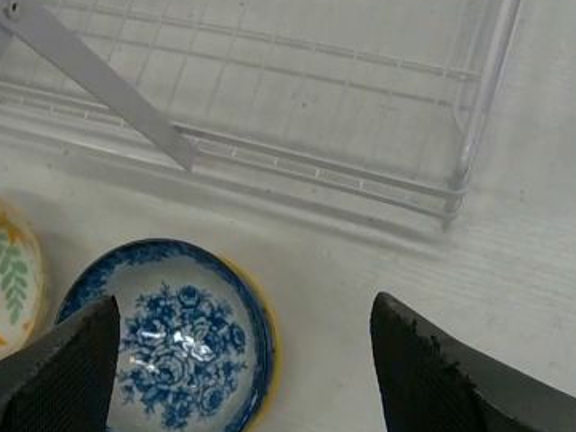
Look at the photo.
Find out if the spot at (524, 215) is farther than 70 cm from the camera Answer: no
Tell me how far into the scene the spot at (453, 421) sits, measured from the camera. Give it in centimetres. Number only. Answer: 9.1
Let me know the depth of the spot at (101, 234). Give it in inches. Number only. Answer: 16.8
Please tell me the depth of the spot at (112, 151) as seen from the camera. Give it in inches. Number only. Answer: 17.3
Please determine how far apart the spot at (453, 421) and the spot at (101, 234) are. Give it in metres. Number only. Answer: 0.370
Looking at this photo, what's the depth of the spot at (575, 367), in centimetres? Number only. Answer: 36.0
